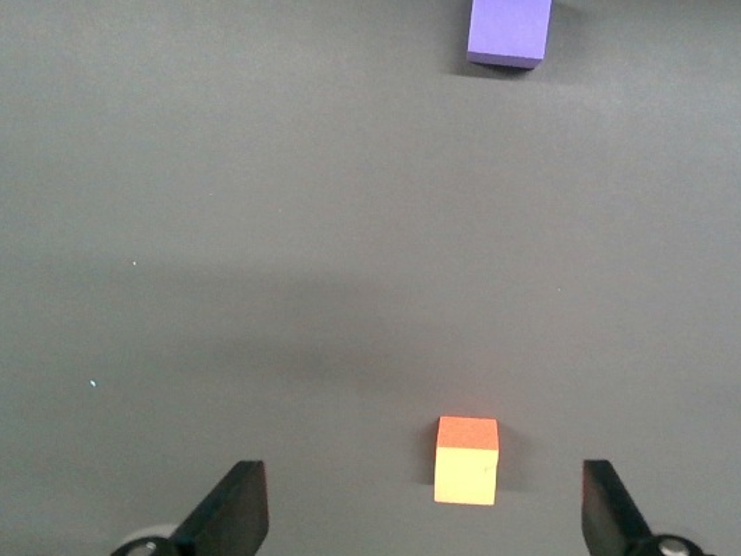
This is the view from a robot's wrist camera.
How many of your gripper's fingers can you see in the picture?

Two of my gripper's fingers are visible.

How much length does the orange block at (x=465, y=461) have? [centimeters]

Best guess, 8.4 centimeters.

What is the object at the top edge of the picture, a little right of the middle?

It is a purple block.

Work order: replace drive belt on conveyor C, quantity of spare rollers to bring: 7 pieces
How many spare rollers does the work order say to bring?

The work order says to bring 7 spare rollers.

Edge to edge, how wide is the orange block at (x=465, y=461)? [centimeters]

Roughly 6.0 centimeters.

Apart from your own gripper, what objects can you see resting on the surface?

I can see a purple block and an orange and yellow block on the grey surface.

